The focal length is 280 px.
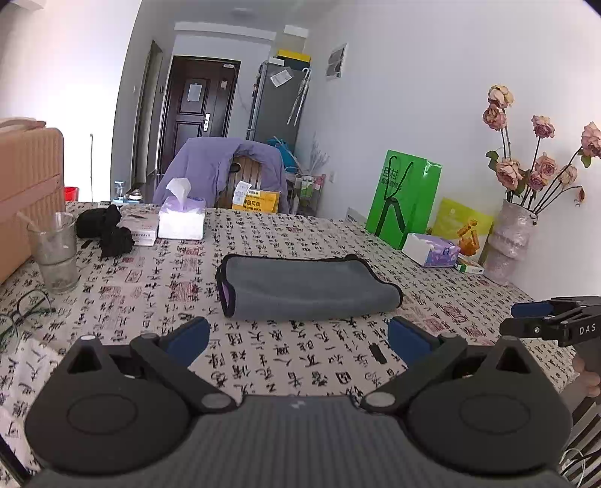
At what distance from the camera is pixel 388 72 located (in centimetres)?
143.5

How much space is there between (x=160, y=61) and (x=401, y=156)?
13.770 ft

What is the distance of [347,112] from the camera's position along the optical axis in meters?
1.980

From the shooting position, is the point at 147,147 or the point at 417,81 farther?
the point at 147,147

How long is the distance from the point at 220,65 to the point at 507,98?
15.836 ft

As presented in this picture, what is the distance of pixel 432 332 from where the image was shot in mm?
433

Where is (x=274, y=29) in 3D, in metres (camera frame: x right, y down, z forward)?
(-0.407, -3.625, 3.564)

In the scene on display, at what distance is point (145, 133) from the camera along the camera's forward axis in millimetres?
3512

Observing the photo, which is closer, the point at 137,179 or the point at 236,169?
the point at 236,169

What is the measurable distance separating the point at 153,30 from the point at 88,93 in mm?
1271

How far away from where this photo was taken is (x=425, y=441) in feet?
0.137

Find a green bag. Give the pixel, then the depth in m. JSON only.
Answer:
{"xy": [406, 199], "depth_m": 0.763}

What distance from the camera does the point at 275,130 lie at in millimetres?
3115

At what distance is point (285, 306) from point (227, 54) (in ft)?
16.493

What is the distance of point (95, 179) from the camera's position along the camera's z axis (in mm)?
2288

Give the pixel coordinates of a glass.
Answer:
(56, 252)

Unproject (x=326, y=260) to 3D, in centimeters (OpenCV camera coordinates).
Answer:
(5.8, 2.3, 60.5)

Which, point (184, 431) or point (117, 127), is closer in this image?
point (184, 431)

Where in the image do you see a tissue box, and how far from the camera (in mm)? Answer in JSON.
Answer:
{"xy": [182, 220], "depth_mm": 561}

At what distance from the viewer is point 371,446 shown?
4.3 cm
